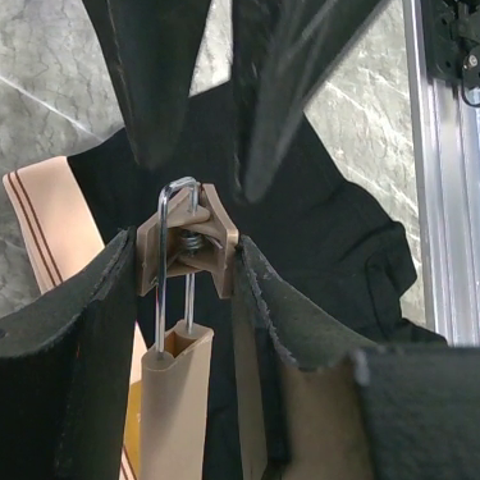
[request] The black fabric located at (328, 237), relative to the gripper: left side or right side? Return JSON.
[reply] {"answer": "right"}
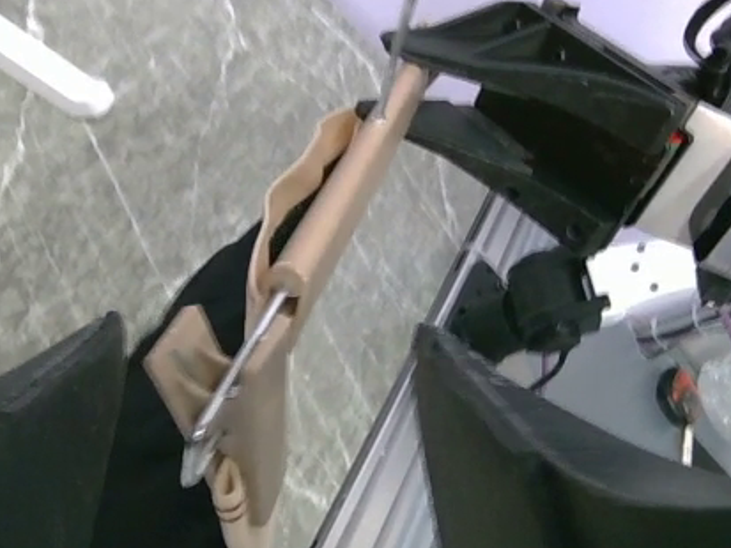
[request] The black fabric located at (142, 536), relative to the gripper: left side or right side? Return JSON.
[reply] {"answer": "left"}
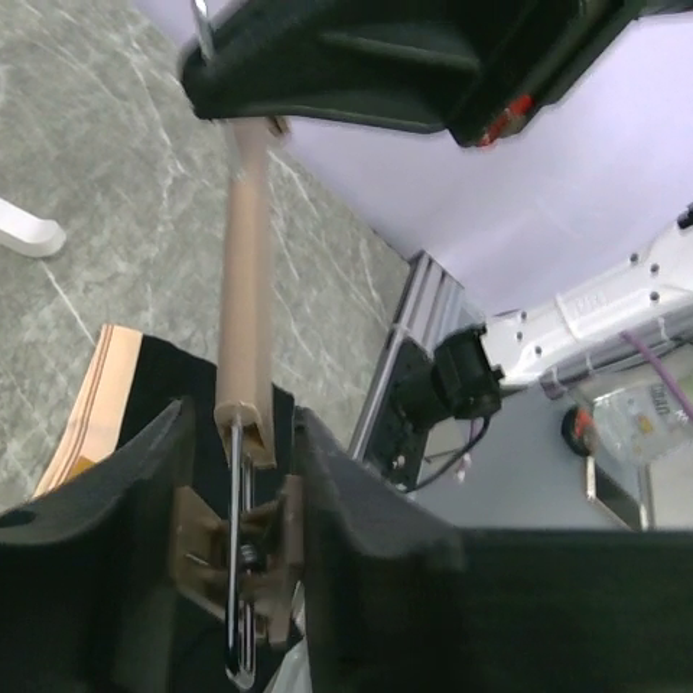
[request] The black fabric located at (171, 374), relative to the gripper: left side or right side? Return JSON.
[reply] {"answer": "left"}
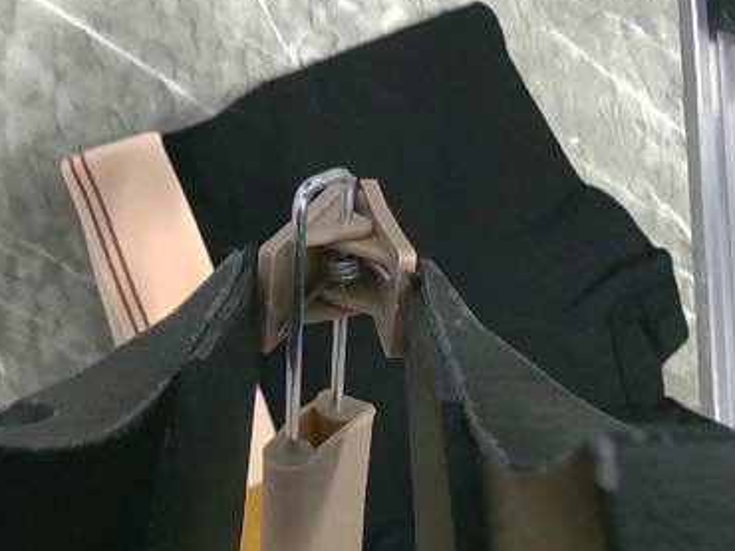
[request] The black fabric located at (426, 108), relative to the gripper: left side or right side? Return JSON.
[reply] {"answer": "right"}
